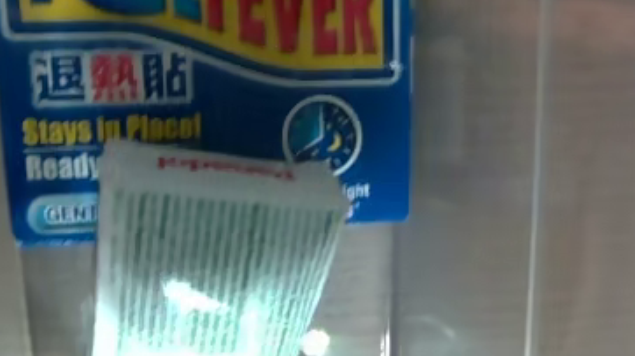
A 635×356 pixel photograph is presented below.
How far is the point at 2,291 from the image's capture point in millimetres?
158

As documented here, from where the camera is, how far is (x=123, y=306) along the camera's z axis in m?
0.11

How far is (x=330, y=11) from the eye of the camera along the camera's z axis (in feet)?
0.47

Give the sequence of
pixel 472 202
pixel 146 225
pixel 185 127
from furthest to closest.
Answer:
pixel 472 202 > pixel 185 127 > pixel 146 225

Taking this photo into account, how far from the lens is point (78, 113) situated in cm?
12.7

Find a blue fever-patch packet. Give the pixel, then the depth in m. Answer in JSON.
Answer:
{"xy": [204, 90], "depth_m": 0.135}

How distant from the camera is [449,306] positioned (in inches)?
7.80

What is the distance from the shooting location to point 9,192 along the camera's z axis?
125 mm

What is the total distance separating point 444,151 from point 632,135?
0.07 meters

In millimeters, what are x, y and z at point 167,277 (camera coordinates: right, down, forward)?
(-30, 20, 112)

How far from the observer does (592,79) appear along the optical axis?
0.671ft

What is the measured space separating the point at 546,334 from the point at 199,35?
15.9 centimetres

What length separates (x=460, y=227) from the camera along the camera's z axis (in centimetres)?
19.6

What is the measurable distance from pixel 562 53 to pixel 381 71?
0.08 m

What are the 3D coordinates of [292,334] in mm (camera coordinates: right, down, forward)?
(-6, 34, 122)

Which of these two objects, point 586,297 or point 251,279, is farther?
point 586,297

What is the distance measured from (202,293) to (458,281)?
0.361 feet

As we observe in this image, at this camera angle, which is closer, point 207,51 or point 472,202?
point 207,51
